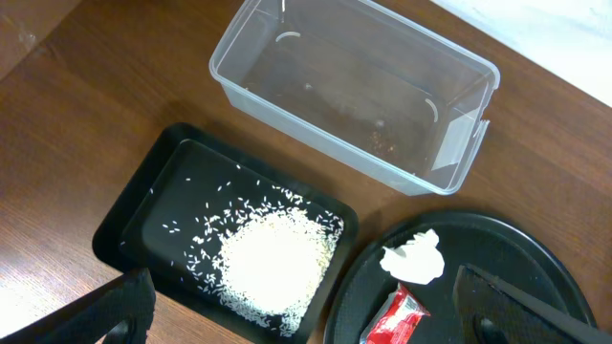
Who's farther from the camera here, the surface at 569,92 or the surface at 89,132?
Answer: The surface at 569,92.
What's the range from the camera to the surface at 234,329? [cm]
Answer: 36.9 cm.
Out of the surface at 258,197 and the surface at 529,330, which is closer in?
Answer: The surface at 529,330.
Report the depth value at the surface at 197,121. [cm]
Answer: 43.1 cm.
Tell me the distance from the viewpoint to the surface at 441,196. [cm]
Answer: 44.4 cm.
